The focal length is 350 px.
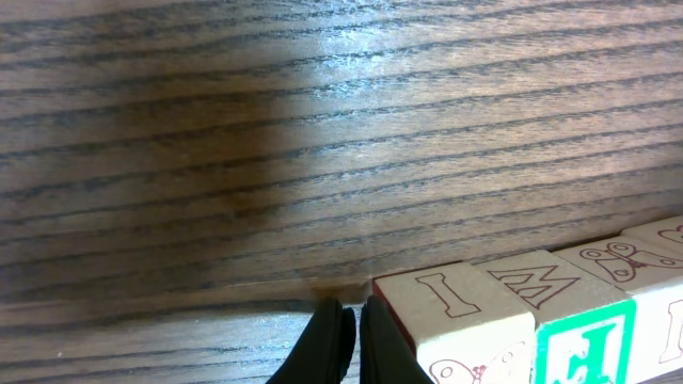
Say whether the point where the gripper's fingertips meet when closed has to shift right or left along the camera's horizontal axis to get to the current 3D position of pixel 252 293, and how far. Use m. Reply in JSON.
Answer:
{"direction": "left", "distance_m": 0.024}

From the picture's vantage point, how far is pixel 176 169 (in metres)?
0.08

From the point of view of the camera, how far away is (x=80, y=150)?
7.6 centimetres

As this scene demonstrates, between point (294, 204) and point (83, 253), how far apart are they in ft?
0.17

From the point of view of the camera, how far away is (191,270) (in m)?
0.09

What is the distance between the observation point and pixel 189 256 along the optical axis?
0.287ft

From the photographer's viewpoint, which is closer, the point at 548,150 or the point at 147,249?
the point at 147,249

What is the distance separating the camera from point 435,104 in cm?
9.3

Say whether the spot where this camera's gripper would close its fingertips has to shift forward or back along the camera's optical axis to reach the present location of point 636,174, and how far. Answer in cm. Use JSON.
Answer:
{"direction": "forward", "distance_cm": 2.0}

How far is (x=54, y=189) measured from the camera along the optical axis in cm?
7.7

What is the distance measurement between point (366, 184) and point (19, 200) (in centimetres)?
8.0

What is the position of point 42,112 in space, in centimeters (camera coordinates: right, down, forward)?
(-6.4, -1.7, 7.3)

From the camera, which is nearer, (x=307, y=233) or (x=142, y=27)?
(x=142, y=27)

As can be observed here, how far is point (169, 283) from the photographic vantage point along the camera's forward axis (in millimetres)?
88

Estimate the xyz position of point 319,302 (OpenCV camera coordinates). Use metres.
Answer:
(-0.007, 0.032, 0.100)

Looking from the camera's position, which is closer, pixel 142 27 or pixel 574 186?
pixel 142 27

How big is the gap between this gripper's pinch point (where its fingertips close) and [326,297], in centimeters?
0.7

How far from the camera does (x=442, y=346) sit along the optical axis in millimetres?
76

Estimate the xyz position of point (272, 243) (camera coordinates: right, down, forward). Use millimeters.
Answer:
(-19, 13, 92)

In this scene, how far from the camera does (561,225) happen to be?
0.11 metres

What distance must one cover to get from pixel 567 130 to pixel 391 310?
0.250 ft

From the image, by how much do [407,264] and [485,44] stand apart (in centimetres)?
6.5

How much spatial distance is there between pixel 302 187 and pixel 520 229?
0.234ft

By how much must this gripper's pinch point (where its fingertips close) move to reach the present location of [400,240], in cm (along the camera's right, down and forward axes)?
(1.8, -2.0, 0.6)

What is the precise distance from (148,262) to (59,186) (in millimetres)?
26
